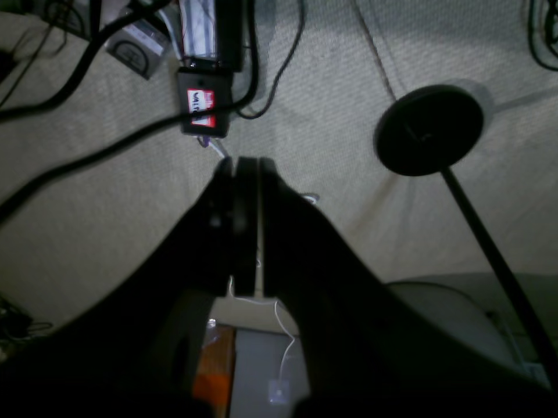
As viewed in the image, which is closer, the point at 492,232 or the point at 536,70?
the point at 536,70

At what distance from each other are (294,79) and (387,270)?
2.286 feet

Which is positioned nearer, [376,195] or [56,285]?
[376,195]

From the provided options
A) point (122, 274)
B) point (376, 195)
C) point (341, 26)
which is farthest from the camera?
point (122, 274)

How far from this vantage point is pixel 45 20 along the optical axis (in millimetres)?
549

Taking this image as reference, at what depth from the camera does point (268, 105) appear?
0.660 m

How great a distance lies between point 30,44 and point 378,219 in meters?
0.885

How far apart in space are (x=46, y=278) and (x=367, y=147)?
1296 millimetres

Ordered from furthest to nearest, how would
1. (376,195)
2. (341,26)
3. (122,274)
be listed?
1. (122,274)
2. (376,195)
3. (341,26)

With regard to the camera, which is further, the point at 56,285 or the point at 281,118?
the point at 56,285

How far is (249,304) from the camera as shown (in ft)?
4.076

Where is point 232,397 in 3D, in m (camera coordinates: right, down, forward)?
(-0.178, 0.711, 1.183)

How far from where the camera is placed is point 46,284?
1236 mm

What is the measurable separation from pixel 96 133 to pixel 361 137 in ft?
2.009

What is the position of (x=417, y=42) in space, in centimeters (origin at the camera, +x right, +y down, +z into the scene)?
(23.8, -28.9, 57.0)

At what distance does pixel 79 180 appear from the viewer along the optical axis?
2.723ft

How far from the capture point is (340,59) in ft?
1.947

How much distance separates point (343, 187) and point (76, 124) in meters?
0.657

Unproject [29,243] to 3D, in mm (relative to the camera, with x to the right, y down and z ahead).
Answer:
(-875, 122, 1045)

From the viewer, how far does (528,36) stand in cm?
56.3

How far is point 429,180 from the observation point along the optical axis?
0.788 metres

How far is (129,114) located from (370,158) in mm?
551

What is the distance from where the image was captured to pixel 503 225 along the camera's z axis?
88.6 centimetres
